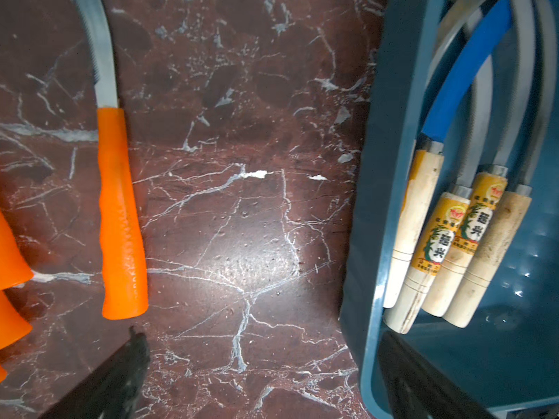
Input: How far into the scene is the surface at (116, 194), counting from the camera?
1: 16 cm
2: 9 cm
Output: 1: 16 cm
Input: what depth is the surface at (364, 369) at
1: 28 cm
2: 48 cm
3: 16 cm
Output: 3: 16 cm
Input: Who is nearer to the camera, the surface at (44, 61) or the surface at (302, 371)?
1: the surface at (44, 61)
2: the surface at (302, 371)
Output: 1: the surface at (44, 61)
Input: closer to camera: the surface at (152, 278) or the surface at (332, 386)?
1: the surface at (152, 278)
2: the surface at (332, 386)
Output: 1: the surface at (152, 278)
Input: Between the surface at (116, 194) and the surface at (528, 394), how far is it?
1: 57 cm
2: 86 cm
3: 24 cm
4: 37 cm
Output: 4: 37 cm
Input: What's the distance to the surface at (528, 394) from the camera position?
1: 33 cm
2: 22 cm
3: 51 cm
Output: 2: 22 cm
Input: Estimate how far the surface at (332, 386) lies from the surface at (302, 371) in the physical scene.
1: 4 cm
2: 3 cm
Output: 1: 4 cm
